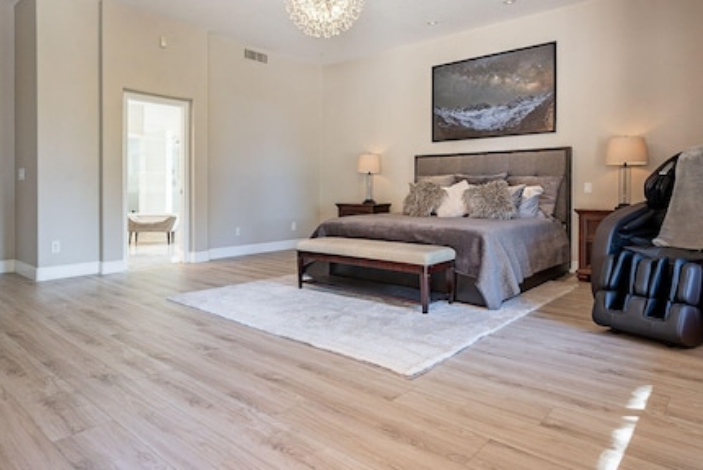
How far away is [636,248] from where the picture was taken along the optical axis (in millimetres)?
3322

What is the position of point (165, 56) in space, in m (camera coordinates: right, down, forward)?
(-2.28, -2.18, 5.24)

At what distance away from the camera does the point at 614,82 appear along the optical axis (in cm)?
502

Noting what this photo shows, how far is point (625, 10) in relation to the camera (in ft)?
15.9

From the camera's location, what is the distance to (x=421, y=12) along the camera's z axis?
5.13 metres

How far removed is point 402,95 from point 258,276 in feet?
11.2

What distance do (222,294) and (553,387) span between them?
270 centimetres

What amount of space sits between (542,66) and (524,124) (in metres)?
0.68

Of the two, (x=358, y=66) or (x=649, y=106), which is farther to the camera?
(x=358, y=66)

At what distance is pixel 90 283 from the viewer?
14.6 feet

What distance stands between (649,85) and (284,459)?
5.04 metres

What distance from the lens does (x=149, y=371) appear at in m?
2.38

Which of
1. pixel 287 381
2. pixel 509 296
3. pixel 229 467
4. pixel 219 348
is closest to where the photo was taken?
pixel 229 467

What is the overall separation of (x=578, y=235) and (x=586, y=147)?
0.97m

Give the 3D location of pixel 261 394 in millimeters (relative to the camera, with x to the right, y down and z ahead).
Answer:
(-426, 723, 2174)

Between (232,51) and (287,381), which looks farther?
(232,51)

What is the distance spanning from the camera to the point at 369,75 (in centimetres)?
692

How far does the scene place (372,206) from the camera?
6.68 metres

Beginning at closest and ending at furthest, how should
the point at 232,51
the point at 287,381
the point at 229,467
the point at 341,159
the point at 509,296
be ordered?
the point at 229,467 < the point at 287,381 < the point at 509,296 < the point at 232,51 < the point at 341,159

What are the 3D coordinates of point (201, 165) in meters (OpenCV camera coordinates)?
(-1.98, -0.92, 5.81)

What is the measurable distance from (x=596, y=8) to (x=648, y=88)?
1021 mm

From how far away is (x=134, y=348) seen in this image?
2.71 meters

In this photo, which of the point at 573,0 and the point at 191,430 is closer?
the point at 191,430
